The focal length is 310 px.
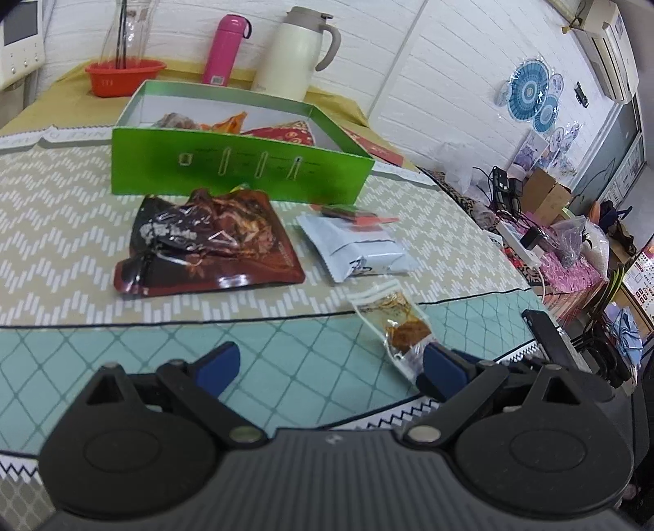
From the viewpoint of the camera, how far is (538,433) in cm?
5.0

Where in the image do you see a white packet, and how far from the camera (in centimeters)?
(360,249), 26.4 centimeters

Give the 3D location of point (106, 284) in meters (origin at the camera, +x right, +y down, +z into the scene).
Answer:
(-0.159, 0.009, 0.165)

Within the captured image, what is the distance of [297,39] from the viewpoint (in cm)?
51.4

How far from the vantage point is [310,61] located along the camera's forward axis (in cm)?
55.8

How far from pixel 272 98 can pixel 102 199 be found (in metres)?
0.307

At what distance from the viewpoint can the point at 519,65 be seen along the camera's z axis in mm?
837

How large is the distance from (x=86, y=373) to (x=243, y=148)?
0.734 feet

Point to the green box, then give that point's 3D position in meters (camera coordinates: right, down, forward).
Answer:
[241, 163], at (-0.091, -0.102, 0.267)

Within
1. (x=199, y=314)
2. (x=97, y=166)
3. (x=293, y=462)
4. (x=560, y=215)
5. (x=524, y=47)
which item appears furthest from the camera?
(x=560, y=215)

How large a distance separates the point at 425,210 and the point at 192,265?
0.378 meters

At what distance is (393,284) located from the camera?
28.9 cm

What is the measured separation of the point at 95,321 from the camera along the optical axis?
0.145m

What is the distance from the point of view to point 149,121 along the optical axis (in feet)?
1.141

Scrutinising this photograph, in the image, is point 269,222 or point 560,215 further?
point 560,215

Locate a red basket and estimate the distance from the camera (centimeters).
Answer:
(123,76), 36.3 centimeters

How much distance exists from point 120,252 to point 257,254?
0.365 feet

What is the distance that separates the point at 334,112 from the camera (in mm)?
760

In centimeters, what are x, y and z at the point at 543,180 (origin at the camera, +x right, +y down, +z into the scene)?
(106.1, -47.0, 125.2)

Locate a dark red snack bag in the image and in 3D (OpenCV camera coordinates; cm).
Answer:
[209, 241], at (-9.5, -2.2, 21.2)

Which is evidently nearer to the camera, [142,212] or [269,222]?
[142,212]
